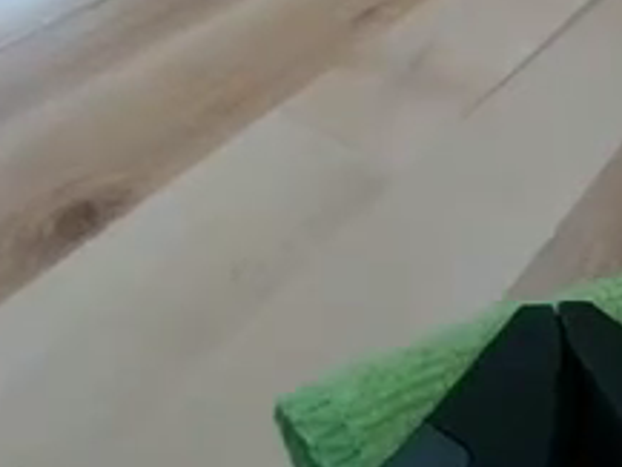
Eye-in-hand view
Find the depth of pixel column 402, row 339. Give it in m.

Around 0.213 metres.

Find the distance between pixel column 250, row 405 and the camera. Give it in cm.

Depth: 19.9 centimetres.

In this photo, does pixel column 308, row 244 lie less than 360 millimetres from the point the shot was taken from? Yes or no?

yes

